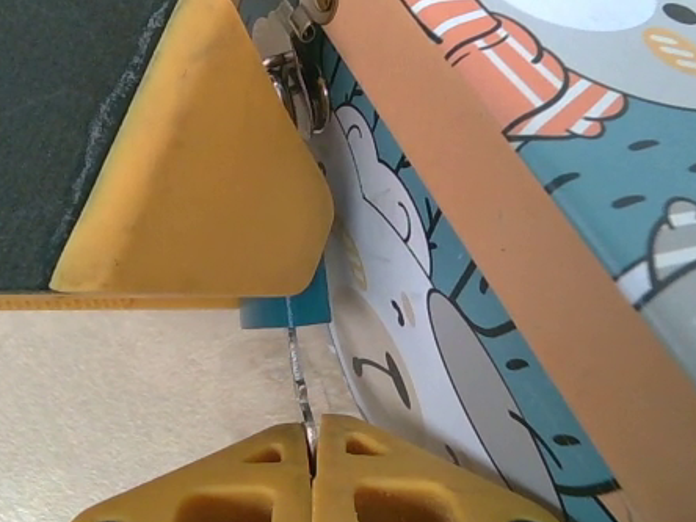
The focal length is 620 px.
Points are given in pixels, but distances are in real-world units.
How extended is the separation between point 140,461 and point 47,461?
2.6cm

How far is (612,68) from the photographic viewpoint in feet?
0.210

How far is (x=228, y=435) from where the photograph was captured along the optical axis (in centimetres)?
15.7

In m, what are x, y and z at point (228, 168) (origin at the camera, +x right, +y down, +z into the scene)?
(-0.013, -0.010, 0.066)

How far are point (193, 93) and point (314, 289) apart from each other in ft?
0.123

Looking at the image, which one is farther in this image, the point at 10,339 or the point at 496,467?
the point at 10,339

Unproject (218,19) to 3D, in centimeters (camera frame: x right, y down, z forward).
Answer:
(-1.3, -2.5, 6.1)

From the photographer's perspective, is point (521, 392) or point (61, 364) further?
point (61, 364)

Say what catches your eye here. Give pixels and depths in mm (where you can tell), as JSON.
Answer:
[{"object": "padlock", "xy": [282, 312], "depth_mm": 88}, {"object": "thin silver key", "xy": [300, 381]}]

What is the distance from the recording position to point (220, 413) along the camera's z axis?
0.525 feet

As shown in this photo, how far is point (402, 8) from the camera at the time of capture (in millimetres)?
66

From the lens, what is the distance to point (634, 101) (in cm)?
6.2

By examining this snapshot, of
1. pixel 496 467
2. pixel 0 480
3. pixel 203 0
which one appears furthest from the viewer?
pixel 0 480

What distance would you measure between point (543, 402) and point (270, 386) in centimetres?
10.4

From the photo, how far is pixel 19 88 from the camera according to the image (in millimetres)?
52

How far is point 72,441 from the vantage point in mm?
160

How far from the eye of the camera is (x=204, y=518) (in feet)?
0.245

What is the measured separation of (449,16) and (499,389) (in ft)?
0.142
